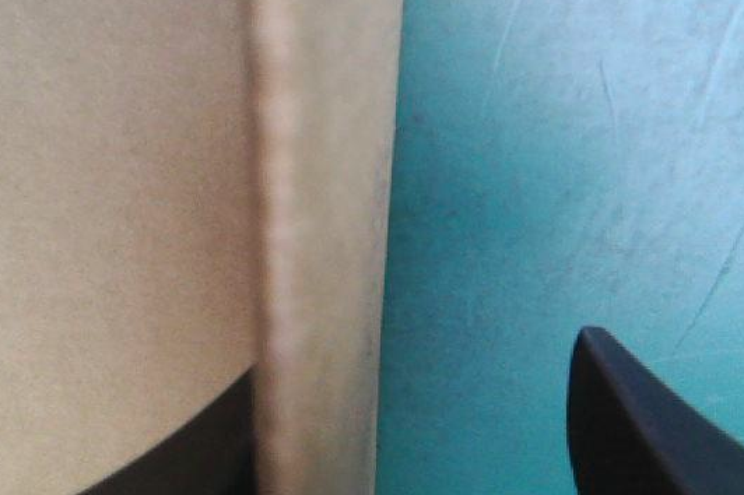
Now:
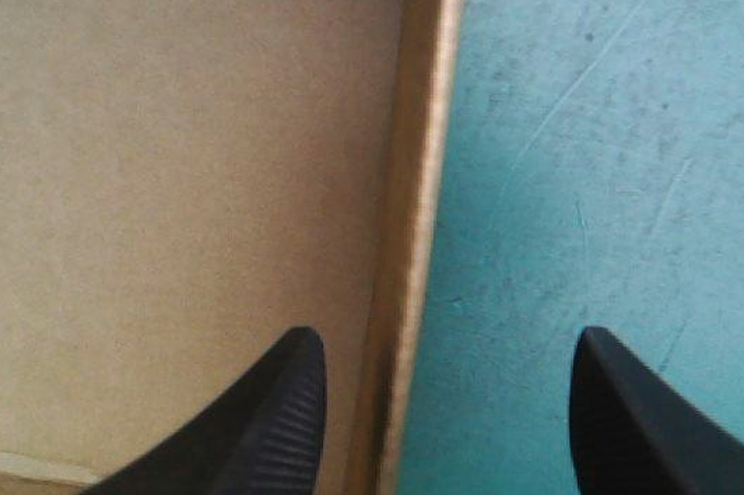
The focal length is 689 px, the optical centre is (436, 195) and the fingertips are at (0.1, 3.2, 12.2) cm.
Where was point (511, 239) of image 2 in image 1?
[514, 127]
